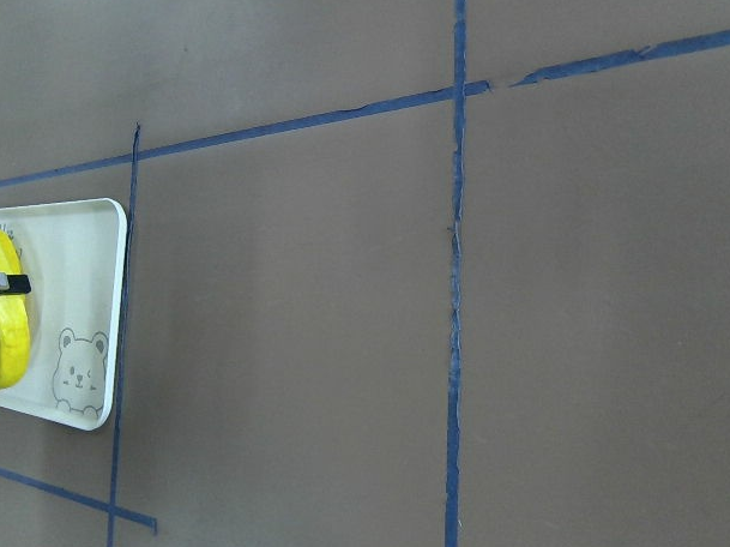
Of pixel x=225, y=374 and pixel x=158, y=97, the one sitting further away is pixel x=158, y=97.
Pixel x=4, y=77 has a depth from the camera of 82.6 cm.
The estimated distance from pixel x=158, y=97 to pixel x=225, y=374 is 32.7 cm.
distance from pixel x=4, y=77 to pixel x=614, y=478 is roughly 94.7 cm
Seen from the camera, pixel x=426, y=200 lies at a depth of 44.3 cm.
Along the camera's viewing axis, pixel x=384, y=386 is 44.9 cm out.
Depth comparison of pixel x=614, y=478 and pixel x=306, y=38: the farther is pixel x=306, y=38.
